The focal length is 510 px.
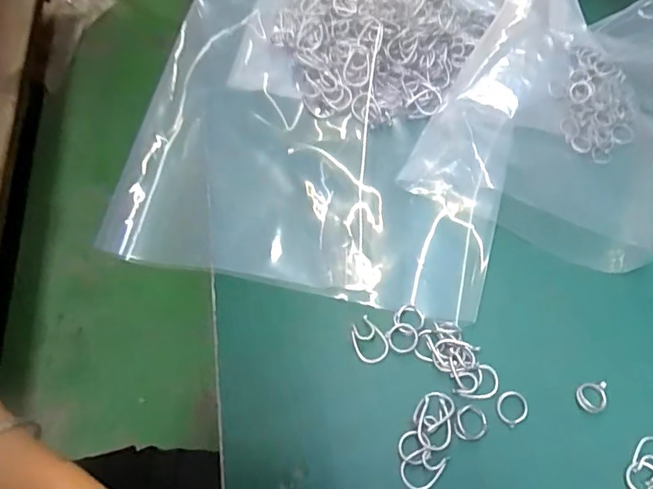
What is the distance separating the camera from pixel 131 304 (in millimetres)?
1257

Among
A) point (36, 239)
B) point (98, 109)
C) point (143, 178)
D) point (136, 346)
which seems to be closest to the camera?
point (143, 178)

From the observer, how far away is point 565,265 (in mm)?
366

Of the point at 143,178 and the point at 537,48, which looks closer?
the point at 537,48

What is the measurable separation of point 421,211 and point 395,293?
7.2 cm

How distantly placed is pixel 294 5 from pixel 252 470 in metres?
0.415

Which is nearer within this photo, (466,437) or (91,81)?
(466,437)

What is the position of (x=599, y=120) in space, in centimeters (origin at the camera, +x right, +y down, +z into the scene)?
(24.1, -11.0, 42.7)

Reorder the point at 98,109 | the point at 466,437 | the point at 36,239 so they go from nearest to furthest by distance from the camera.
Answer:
the point at 466,437, the point at 36,239, the point at 98,109

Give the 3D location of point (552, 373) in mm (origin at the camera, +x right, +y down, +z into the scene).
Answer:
(157, 89, 330)

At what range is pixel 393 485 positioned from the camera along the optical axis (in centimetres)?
30.7

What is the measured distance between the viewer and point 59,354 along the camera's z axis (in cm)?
120.5

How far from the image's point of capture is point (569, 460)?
30.2 centimetres

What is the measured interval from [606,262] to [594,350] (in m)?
0.066

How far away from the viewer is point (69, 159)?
1.465 metres

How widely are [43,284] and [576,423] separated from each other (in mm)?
1252

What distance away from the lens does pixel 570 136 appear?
1.388 ft

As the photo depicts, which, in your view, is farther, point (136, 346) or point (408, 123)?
point (136, 346)

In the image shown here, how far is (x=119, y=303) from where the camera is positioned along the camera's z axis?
126.0 cm

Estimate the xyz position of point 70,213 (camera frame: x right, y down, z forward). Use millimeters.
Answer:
(-613, -70, 1365)

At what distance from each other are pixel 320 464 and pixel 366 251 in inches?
6.12

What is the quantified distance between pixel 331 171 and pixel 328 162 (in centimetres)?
1.1

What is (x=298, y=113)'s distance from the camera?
460 millimetres
